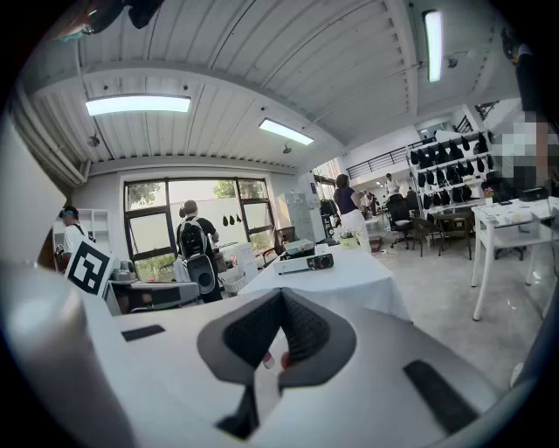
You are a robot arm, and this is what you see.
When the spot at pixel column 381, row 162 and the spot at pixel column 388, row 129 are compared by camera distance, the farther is the spot at pixel column 381, row 162.
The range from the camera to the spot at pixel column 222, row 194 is 3.2m.
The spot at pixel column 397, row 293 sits 0.4m from the camera.
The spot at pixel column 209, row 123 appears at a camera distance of 1.7m.
